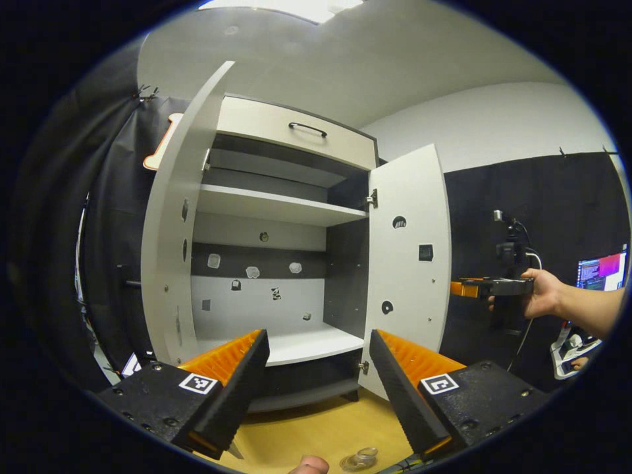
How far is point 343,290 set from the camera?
68.0 cm

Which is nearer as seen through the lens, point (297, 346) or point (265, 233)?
point (297, 346)

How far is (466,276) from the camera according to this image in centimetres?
82.8

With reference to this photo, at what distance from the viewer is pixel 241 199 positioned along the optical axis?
0.476 metres

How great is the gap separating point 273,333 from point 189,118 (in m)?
0.678

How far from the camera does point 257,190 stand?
27.88 inches

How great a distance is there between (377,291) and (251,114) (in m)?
0.644

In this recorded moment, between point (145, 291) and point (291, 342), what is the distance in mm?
525

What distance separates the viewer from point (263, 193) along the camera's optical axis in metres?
0.469

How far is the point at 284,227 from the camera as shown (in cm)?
72.9

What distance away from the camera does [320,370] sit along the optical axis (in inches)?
24.62

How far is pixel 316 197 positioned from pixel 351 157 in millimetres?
260

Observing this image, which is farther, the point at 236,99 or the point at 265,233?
the point at 265,233

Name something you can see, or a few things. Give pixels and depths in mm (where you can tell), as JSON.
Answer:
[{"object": "lit screen", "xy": [601, 271]}, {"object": "white cabinet", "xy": [276, 204], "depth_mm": 522}]

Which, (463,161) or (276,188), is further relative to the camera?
(463,161)

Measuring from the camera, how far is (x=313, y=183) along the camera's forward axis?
0.781m

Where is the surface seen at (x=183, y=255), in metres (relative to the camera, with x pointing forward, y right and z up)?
(0.274, -0.202, -0.031)

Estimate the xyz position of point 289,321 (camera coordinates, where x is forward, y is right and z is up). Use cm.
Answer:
(69.8, -9.5, -34.5)
